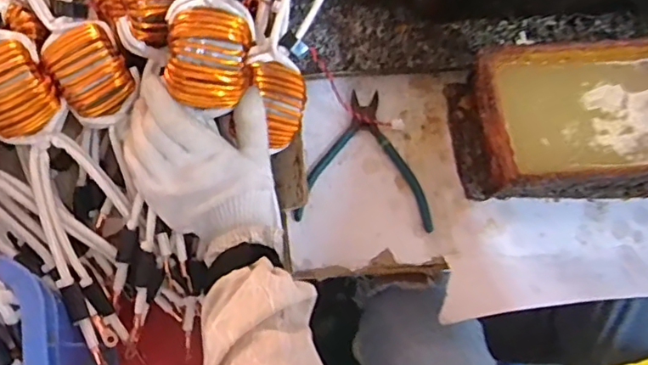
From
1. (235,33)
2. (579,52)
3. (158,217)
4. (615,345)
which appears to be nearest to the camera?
(235,33)

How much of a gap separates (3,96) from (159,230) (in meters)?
0.173

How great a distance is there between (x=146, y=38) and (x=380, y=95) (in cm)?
24.1

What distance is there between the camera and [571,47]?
527 millimetres

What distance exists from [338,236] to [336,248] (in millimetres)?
12

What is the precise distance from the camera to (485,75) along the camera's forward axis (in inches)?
20.02

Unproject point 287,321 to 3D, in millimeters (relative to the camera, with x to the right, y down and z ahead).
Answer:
(-28, 100, 403)

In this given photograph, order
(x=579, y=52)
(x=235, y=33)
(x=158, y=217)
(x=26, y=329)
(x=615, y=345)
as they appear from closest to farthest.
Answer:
1. (x=26, y=329)
2. (x=235, y=33)
3. (x=158, y=217)
4. (x=579, y=52)
5. (x=615, y=345)

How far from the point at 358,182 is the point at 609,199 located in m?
0.246

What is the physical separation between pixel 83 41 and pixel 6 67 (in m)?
0.068

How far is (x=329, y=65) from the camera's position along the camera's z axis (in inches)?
22.51

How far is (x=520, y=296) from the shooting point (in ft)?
1.654

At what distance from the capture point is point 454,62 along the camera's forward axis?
574 millimetres

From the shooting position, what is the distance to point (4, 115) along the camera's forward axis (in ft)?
1.449

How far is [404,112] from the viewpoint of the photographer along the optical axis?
1.865 ft

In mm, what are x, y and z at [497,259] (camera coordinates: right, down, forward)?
(158, 70, 527)

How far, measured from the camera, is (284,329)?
1.293 ft

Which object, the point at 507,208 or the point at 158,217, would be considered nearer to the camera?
the point at 158,217

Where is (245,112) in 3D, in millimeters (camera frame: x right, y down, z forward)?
(-67, -59, 447)

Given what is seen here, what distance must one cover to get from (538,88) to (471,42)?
8.7cm

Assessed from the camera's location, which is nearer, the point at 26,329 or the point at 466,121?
the point at 26,329

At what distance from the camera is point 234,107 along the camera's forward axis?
0.447m

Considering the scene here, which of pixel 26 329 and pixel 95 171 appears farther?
pixel 95 171
